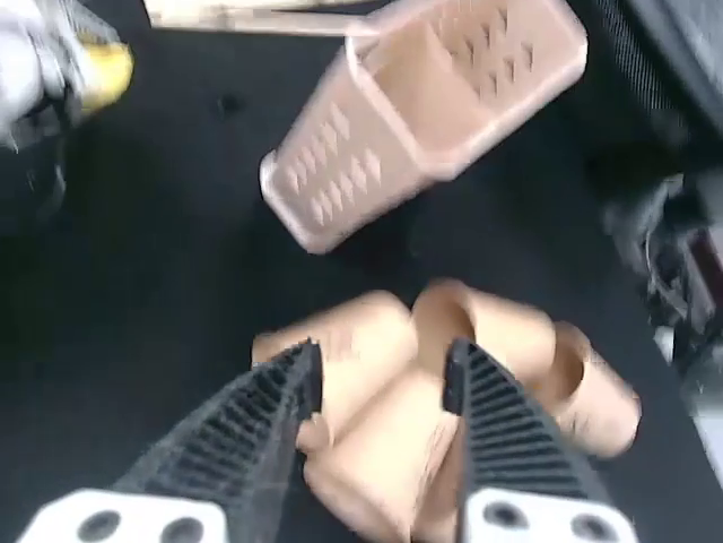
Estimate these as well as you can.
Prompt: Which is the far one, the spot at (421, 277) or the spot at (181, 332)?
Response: The spot at (421, 277) is farther.

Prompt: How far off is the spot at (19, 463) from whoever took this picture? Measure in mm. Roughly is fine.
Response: 267 millimetres.

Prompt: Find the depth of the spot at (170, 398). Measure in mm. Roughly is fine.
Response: I'd say 301 millimetres.

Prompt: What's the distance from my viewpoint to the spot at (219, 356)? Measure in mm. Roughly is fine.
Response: Maybe 316 millimetres.

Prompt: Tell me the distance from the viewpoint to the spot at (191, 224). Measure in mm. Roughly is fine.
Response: Roughly 322 millimetres from the viewpoint.

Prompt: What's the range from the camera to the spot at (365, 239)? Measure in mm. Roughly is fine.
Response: Looks like 369 millimetres.

